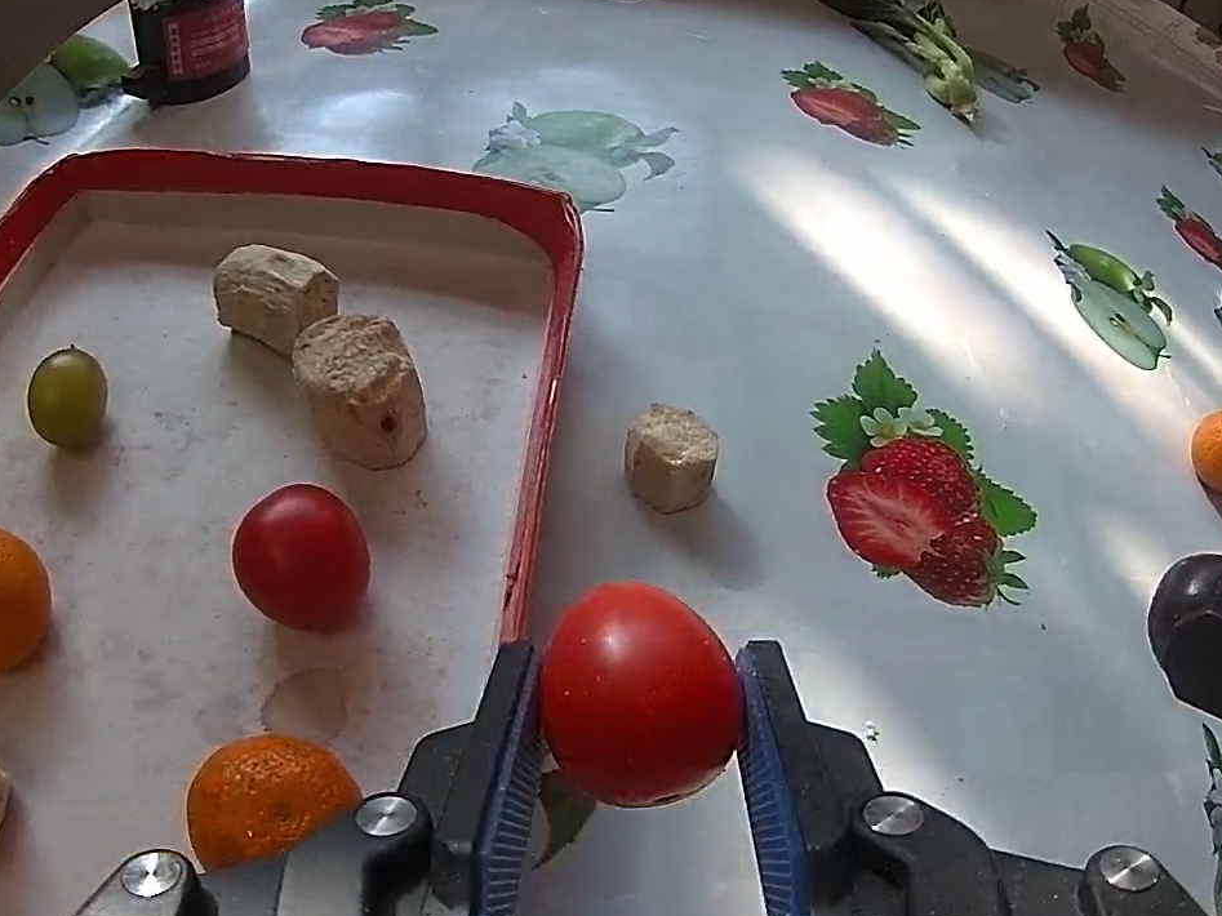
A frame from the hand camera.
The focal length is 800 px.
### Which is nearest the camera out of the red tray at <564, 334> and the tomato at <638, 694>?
tomato

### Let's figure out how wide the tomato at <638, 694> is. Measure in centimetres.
2.8

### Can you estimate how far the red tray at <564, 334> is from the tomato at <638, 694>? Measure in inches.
4.9

